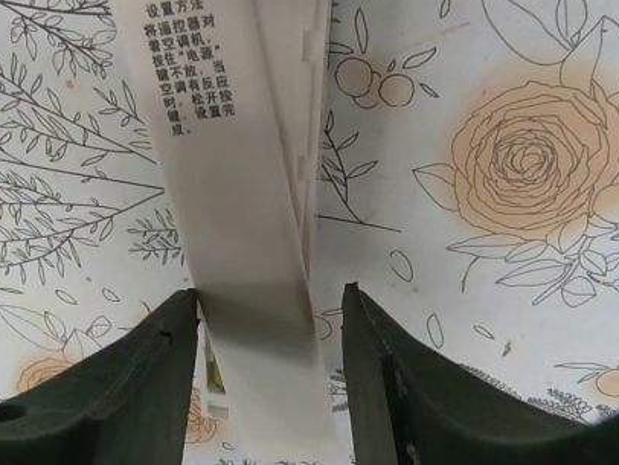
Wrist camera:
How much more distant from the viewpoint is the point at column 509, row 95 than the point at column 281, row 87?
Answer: 2.5 cm
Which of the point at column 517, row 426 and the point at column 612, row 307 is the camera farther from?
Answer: the point at column 612, row 307
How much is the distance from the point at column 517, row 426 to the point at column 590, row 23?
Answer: 9.9 cm
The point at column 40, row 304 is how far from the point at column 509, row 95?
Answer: 15.2 cm
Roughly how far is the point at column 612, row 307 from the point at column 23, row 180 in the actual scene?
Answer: 16.8 cm
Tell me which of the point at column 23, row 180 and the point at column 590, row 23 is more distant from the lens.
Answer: the point at column 23, row 180
